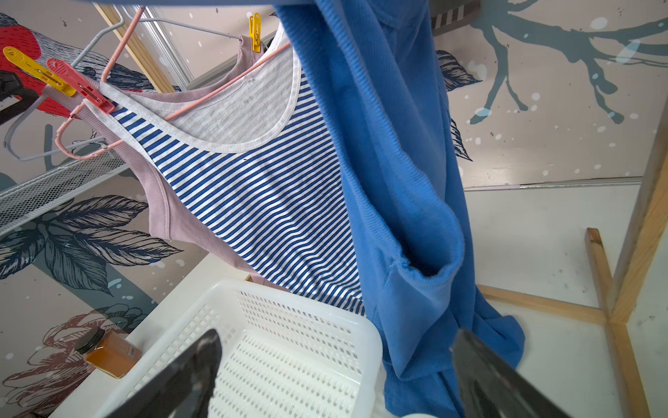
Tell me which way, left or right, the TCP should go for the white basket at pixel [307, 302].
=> Left, I think.
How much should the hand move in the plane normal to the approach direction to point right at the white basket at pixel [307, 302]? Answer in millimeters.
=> Move the gripper 41 millimeters left and 170 millimeters down.
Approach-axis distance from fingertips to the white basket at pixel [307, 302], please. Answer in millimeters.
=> Still 174 millimeters.
